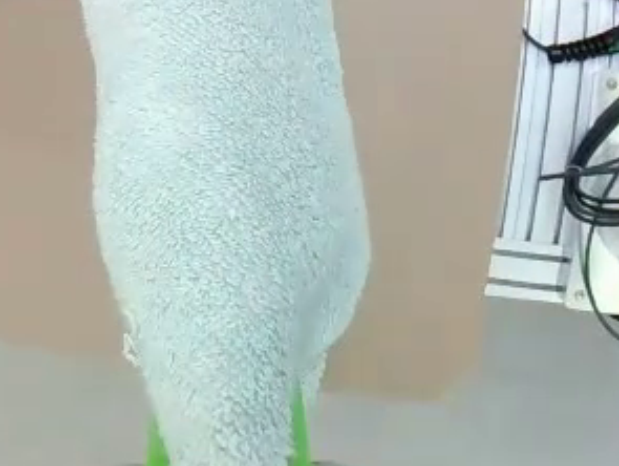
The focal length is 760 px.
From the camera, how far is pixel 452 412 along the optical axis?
62.08 inches

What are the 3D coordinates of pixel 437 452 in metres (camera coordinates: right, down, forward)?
(0.285, 0.472, 1.595)

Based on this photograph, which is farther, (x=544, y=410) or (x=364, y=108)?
(x=544, y=410)

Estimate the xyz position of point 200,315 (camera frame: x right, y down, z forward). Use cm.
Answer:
(-1.8, 1.4, 12.6)

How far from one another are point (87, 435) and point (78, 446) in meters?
0.035

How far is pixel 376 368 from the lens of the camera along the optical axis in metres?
0.622

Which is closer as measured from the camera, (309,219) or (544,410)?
(309,219)

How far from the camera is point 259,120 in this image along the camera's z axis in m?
0.144

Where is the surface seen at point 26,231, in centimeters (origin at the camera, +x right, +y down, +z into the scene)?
(-23.3, -0.1, 59.7)

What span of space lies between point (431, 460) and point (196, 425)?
5.177 ft

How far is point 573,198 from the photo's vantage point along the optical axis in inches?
25.00

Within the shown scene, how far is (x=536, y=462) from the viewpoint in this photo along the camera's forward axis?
1591 millimetres

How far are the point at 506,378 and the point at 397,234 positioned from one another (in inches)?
41.95

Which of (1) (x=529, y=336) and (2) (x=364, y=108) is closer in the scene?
(2) (x=364, y=108)

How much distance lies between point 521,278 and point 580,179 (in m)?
0.131

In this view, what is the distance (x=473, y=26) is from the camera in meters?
0.564

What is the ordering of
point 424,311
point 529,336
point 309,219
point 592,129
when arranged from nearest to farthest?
point 309,219 < point 424,311 < point 592,129 < point 529,336

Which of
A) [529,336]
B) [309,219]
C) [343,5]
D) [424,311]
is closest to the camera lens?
[309,219]

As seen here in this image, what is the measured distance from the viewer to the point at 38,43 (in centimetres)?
56.6

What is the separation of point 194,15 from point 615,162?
0.612m

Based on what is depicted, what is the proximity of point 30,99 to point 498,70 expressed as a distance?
1.216ft

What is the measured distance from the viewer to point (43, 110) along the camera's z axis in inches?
22.70

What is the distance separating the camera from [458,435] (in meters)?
1.586
